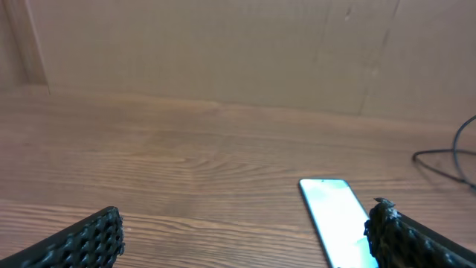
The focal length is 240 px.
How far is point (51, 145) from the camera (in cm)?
40.1
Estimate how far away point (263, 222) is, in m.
0.304
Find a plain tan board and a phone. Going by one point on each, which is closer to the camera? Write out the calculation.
Plain tan board: pixel (247, 51), depth ≈ 56.7 cm
Phone: pixel (339, 216), depth ≈ 31.2 cm
Comparison: 31.2 < 56.7
Answer: phone
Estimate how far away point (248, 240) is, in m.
0.279
